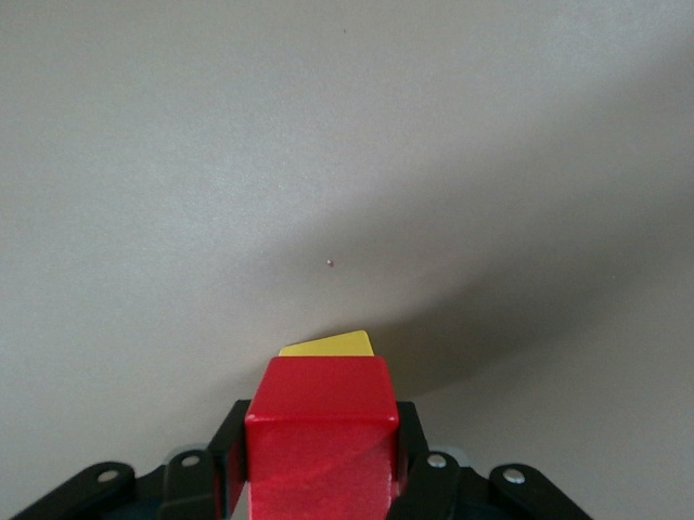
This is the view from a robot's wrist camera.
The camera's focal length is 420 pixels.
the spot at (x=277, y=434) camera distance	133 mm.
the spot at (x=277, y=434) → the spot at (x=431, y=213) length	146 mm.
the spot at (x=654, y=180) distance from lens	237 mm.
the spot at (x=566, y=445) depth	256 mm.
